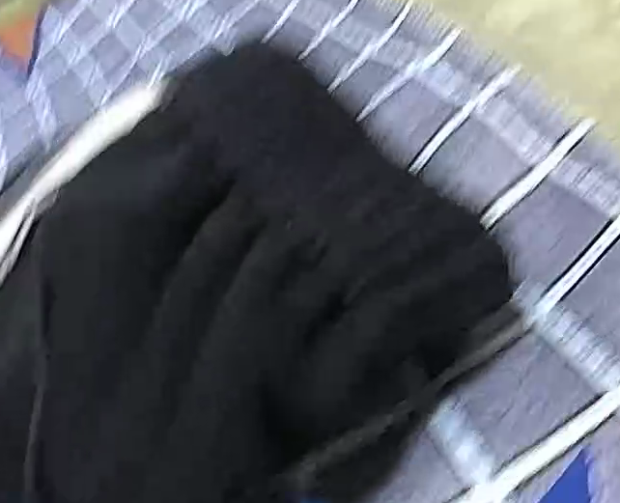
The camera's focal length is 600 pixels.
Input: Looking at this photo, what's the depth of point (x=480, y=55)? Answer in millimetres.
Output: I'd estimate 240 mm.
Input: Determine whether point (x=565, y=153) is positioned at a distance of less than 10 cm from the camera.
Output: No.
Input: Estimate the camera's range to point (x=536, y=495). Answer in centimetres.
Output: Maybe 13.2 cm.
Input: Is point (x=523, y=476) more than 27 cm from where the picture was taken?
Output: No.
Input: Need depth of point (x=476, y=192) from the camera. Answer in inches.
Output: I'd estimate 7.8 in.
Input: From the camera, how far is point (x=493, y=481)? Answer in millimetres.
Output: That's 139 mm.
